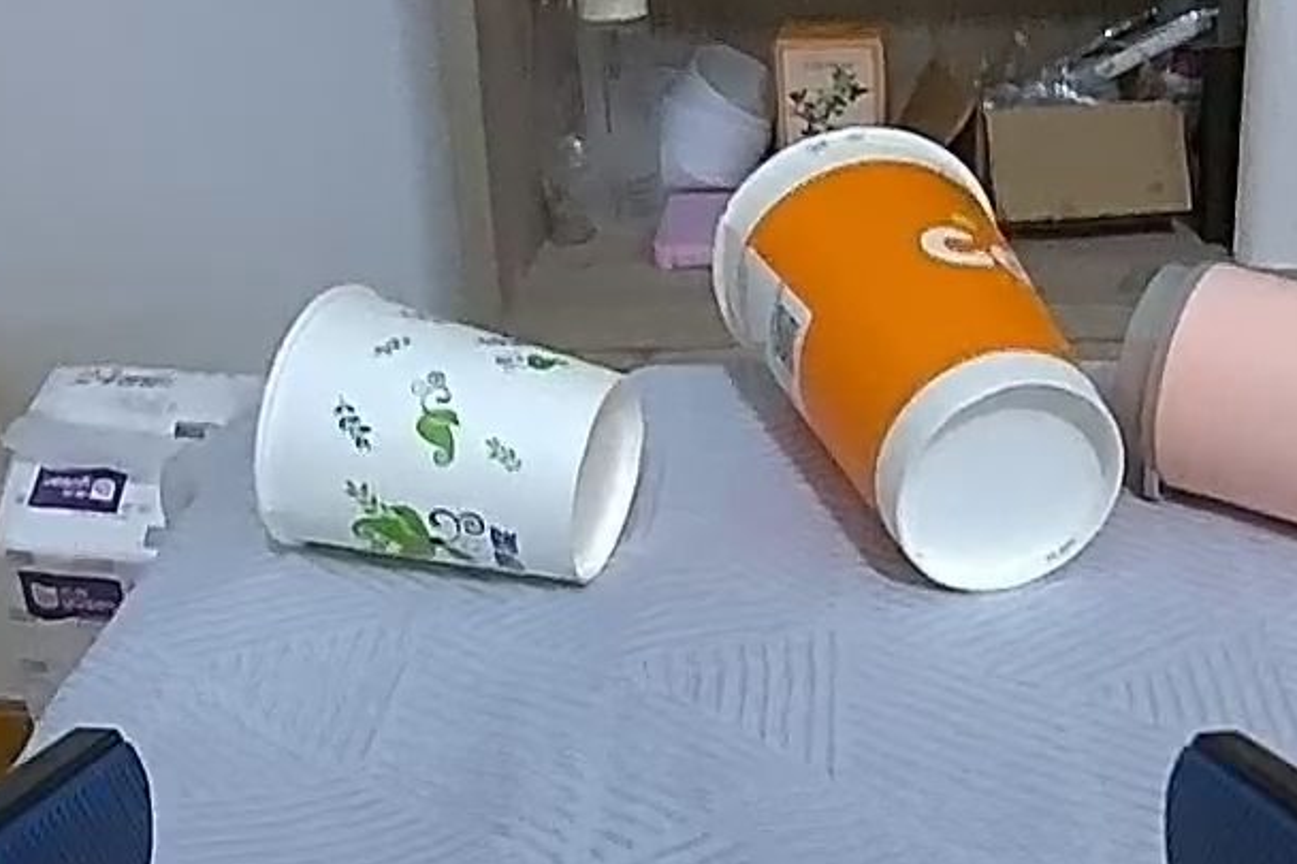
If the robot picked up the orange paper cup at (862, 265), which way would it have to carry it in the image to reach the white patterned cup at (402, 438), down or up?
1) up
2) down
2
To place the orange paper cup at (862, 265) at the white patterned cup at (402, 438), which direction across the image would it travel, left or right?
1) left
2) right
1
Would the white patterned cup at (402, 438) be too wide to fit between fingers spread 10 cm apart?
1) No
2) Yes
1
